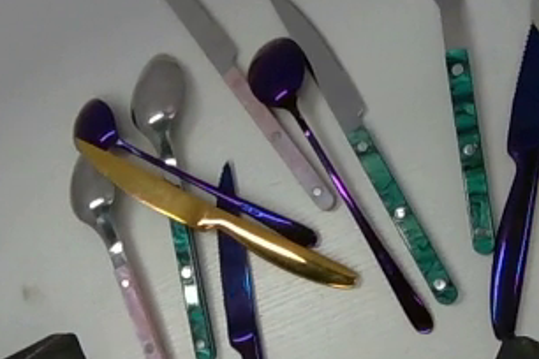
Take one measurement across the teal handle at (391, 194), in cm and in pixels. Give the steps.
Real size ≈ 11.4 cm
Edge pixels: (355, 129), (450, 301)
Size in the image = √((450 − 355)² + (301 − 129)²) = 196 px
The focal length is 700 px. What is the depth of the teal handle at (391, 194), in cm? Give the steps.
Depth = focal length × real size / size in the image = 700 × 11.4 / 196 = 40.7 cm
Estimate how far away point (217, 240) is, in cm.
44.1
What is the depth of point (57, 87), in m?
0.506
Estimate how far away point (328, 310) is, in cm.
40.7
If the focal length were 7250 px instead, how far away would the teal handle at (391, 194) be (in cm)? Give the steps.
Depth = focal length × real size / size in the image = 7250 × 11.4 / 196 = 421.7 cm
